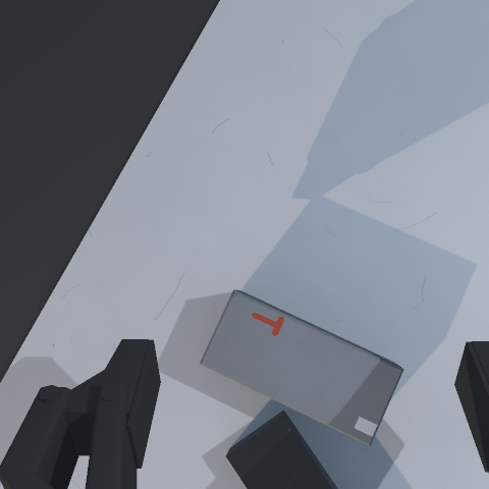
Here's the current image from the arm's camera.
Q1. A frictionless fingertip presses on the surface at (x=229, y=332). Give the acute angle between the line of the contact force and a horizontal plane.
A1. 90°

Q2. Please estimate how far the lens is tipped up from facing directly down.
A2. 8°

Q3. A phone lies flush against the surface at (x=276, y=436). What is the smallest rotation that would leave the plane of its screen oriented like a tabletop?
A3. 0°

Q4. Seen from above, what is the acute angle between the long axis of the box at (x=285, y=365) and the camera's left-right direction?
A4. 25°

